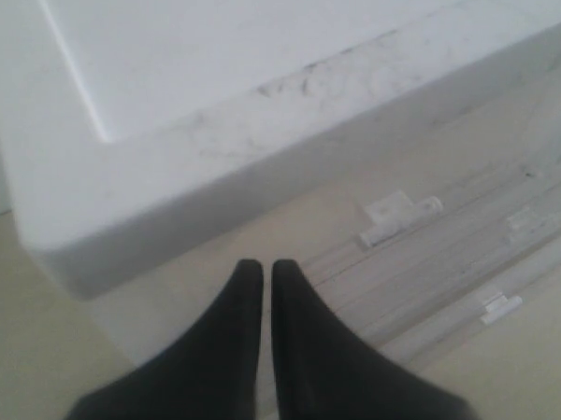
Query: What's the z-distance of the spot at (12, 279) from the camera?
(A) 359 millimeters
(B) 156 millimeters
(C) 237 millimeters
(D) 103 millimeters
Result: (A)
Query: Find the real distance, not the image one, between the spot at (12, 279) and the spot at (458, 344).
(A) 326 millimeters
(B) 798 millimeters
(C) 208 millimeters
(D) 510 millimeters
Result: (A)
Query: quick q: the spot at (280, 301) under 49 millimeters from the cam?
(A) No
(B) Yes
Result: (A)
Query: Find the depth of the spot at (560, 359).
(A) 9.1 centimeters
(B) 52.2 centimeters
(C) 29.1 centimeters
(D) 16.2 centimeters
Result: (C)
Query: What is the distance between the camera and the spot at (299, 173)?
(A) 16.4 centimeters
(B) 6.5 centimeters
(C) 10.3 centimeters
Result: (C)
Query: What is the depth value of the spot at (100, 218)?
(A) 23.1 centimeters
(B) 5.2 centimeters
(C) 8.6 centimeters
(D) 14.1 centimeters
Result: (C)
